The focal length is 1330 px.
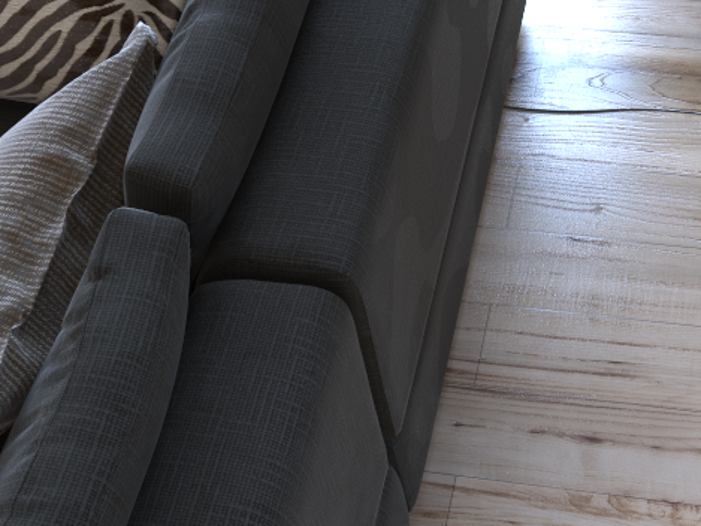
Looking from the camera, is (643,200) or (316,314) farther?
(643,200)

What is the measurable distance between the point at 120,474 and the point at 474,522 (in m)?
0.74

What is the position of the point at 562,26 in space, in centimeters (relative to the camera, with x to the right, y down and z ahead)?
(37, -41, 228)

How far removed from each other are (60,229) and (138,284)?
0.54ft

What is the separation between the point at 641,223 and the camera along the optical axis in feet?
6.59

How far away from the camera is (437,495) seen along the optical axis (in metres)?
1.80

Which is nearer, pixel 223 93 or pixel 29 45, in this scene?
pixel 223 93

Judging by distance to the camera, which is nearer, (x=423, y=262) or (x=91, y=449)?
(x=91, y=449)

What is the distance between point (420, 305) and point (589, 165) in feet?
1.90

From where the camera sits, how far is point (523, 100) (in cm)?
219

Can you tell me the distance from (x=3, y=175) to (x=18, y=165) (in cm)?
2

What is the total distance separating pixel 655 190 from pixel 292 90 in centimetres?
79

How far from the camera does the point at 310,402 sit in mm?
1257

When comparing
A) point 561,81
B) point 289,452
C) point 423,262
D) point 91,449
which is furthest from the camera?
point 561,81

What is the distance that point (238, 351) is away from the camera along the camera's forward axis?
1.28 meters

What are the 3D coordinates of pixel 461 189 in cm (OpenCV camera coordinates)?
(15, -10, 184)

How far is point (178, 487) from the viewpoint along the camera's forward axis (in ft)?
3.95

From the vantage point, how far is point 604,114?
2147mm

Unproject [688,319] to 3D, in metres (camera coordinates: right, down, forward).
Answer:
(0.49, 0.08, 1.90)

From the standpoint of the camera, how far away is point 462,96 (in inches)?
69.5

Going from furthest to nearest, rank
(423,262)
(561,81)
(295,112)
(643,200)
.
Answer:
(561,81) > (643,200) > (423,262) > (295,112)

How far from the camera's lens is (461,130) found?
1780 millimetres

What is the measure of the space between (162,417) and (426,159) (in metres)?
0.52
